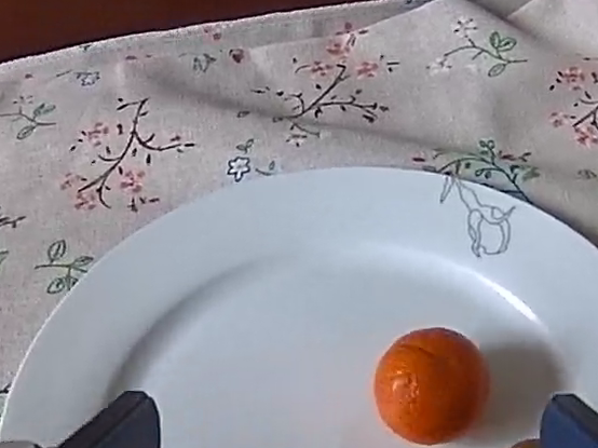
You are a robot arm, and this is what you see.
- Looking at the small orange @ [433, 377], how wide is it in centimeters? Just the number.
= 3.3
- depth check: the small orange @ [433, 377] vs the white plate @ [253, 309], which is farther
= white plate
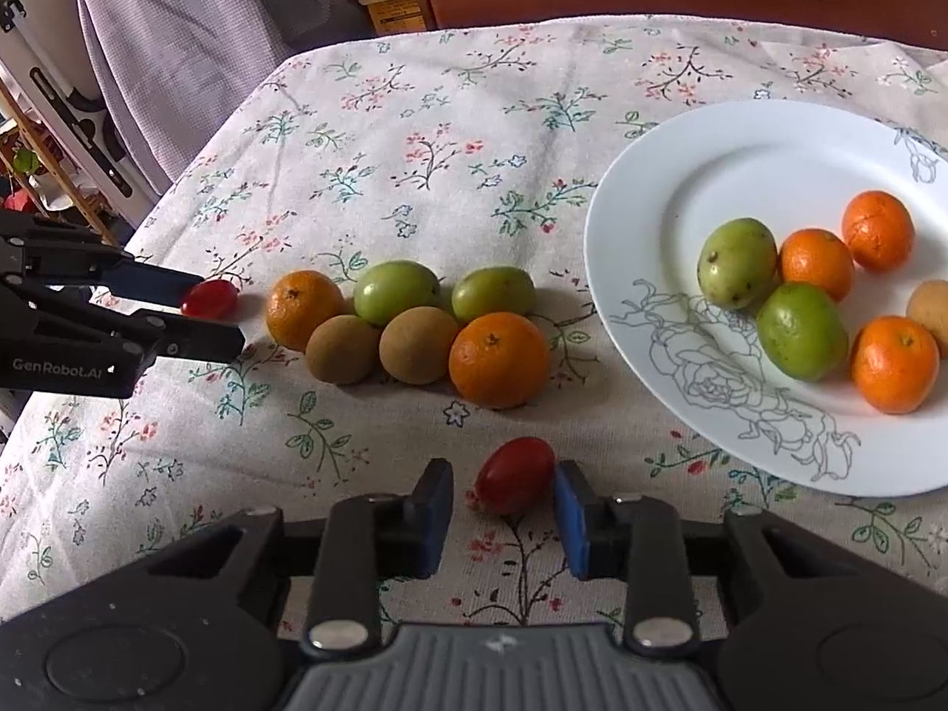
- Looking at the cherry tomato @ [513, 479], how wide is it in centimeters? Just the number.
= 2.7
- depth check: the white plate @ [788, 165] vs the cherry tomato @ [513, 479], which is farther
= white plate
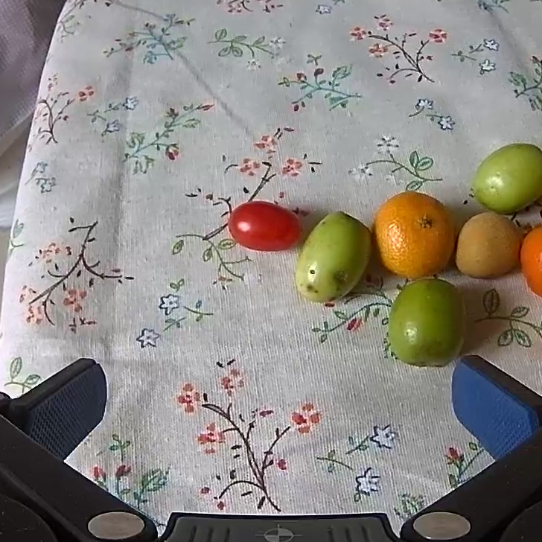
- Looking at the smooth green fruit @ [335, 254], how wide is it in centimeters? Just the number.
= 2.5
